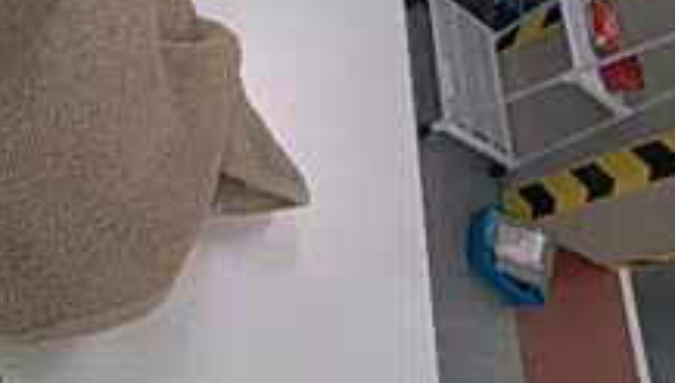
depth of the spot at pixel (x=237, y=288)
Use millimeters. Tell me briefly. Measured from the camera, the spot at pixel (x=237, y=288) is 367 mm away.
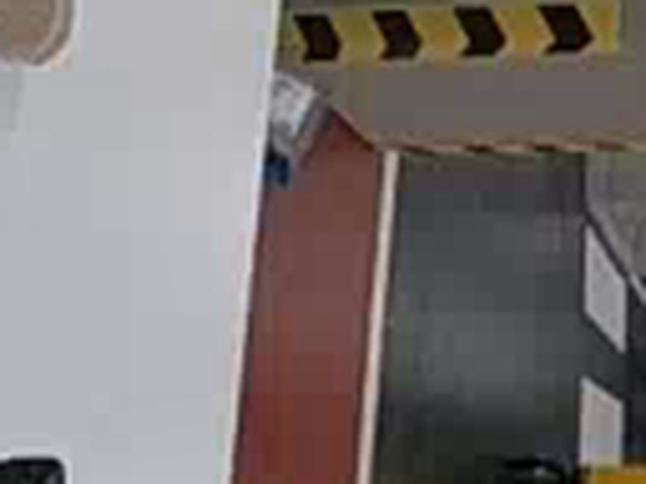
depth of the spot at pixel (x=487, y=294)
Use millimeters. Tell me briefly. Measured from the camera, the spot at pixel (x=487, y=294) is 4423 mm away.
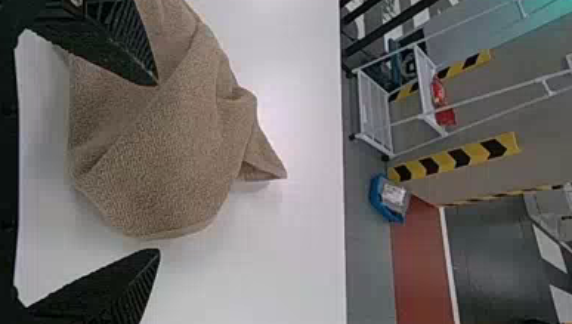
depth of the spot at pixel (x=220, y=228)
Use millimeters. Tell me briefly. Measured from the camera, the spot at pixel (x=220, y=228) is 339 mm away.
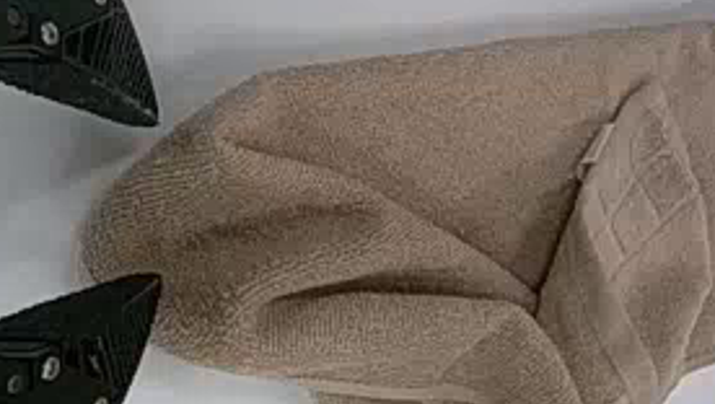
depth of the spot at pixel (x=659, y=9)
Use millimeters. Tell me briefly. Measured from the camera, the spot at pixel (x=659, y=9) is 296 mm away.
